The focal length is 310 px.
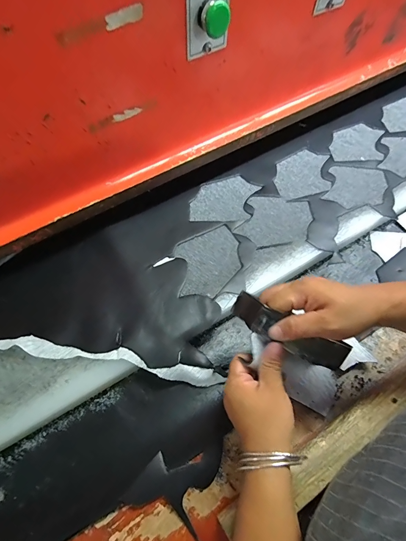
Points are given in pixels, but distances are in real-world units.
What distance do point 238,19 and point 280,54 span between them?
0.365ft

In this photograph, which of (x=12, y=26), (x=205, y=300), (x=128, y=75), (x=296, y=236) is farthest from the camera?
(x=296, y=236)

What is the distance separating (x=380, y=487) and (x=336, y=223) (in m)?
0.428

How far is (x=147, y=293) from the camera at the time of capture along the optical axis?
45.3 cm

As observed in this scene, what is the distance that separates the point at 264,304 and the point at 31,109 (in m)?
0.331

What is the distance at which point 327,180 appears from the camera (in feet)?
1.946

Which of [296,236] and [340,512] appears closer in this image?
[340,512]

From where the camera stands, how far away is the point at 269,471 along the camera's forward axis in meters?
0.268

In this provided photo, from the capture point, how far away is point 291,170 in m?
0.605

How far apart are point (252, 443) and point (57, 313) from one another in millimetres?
319

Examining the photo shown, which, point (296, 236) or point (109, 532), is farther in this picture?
point (296, 236)

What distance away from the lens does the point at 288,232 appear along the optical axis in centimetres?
52.6

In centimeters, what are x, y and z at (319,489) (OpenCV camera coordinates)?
(12.4, 23.4, 31.2)

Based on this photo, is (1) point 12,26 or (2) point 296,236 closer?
(1) point 12,26

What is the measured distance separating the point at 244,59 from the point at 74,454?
1.942ft

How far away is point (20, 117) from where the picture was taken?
0.347 meters

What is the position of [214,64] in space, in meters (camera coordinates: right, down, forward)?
(0.014, -0.274, 0.447)

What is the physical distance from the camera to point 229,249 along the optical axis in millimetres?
506

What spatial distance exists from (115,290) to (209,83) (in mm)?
323

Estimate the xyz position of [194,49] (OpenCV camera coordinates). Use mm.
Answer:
(-12, -273, 413)

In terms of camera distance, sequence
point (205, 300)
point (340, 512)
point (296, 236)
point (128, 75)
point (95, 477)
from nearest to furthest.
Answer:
point (340, 512) < point (95, 477) < point (128, 75) < point (205, 300) < point (296, 236)

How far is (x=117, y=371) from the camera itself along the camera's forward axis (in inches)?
15.70

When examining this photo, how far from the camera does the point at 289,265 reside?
0.492 metres
